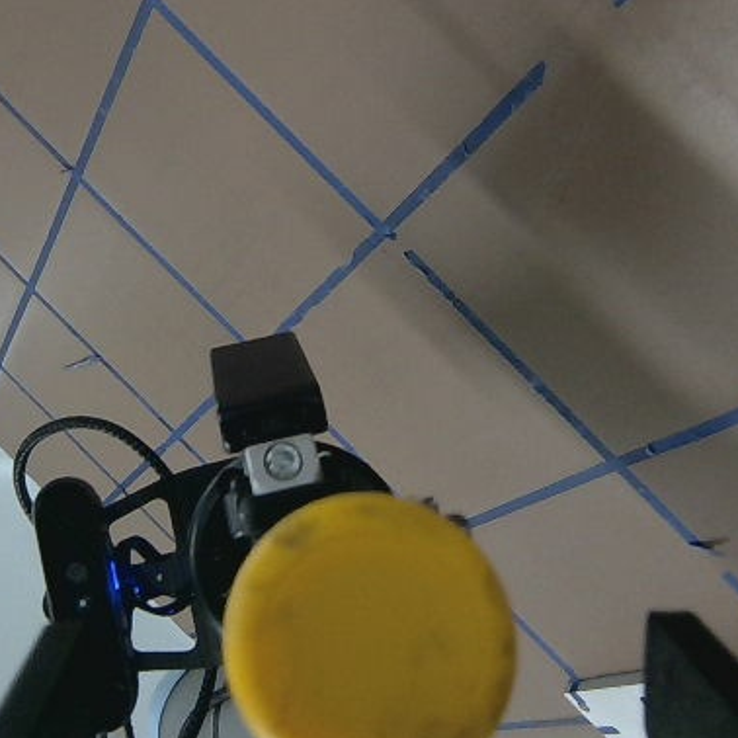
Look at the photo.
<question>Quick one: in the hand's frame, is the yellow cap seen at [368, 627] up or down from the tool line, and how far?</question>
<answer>0.021 m down</answer>
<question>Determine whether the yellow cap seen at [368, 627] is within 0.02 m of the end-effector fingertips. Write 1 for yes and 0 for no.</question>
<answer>0</answer>
